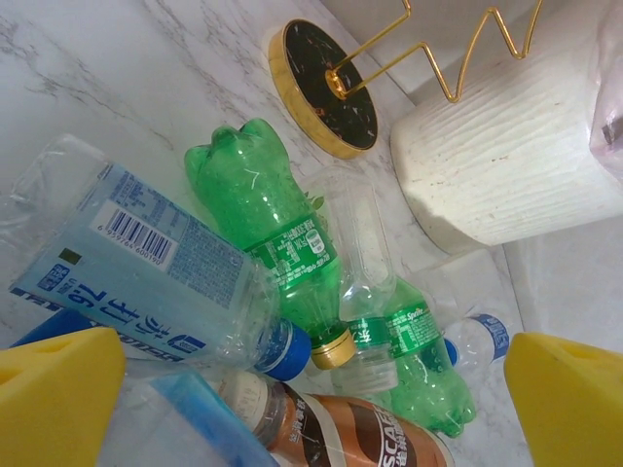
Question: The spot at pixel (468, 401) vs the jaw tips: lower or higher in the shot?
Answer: Lower

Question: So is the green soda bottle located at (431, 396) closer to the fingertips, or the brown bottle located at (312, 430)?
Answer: The brown bottle

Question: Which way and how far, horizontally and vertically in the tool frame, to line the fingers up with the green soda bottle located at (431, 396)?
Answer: Right 8.9 cm; down 17.6 cm

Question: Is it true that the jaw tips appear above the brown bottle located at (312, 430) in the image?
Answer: Yes

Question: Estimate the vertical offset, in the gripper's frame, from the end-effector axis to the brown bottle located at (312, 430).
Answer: Down 11.9 cm

